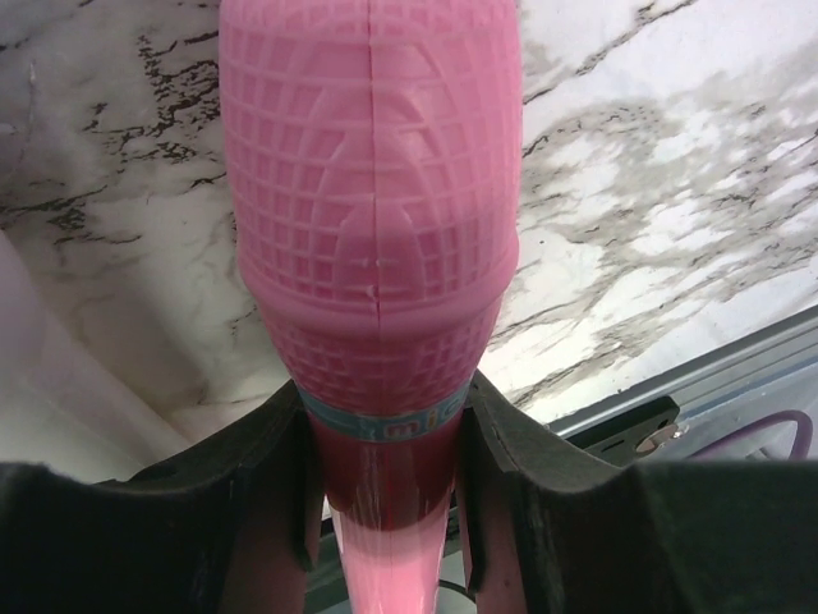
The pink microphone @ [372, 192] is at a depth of 0.06 m.
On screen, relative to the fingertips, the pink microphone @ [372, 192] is higher.
